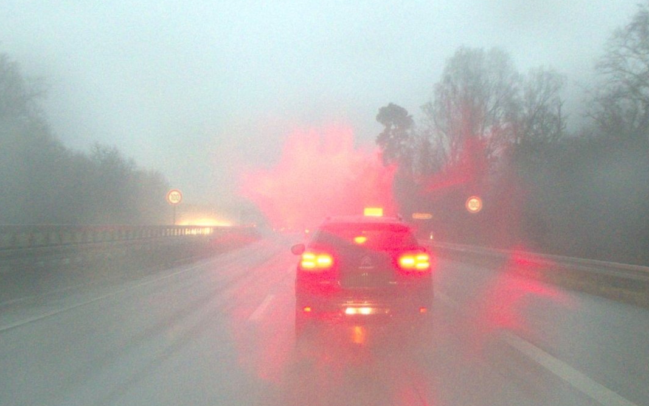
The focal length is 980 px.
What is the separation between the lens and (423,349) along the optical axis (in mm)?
11506

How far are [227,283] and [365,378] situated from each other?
36866 millimetres

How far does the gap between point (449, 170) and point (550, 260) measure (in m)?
6.44

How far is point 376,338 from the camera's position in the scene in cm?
1131

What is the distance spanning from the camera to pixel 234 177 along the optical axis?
4793 cm

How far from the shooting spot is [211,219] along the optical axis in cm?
4789

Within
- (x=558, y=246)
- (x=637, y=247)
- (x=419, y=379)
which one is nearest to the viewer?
(x=419, y=379)

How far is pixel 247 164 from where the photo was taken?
157 ft

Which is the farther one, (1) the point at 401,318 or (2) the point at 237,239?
(2) the point at 237,239

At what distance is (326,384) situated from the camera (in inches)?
441

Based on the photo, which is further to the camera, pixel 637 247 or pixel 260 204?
pixel 260 204

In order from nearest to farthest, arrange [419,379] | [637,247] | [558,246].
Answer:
[419,379], [637,247], [558,246]

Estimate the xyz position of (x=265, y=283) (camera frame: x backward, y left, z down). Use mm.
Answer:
(-11541, 691, 906)

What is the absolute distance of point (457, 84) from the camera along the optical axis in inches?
1879

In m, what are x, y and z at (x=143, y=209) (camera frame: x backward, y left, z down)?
(-47.40, 8.62, 0.29)

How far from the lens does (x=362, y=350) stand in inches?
446

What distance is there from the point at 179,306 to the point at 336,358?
121 feet

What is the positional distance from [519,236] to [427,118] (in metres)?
7.07

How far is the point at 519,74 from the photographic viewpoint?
47.1 meters

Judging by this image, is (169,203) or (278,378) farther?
(169,203)

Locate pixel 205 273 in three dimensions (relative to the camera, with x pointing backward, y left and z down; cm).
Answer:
(-4775, 576, 325)

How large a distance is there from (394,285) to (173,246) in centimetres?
3707

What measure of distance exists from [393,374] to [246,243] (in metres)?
36.7
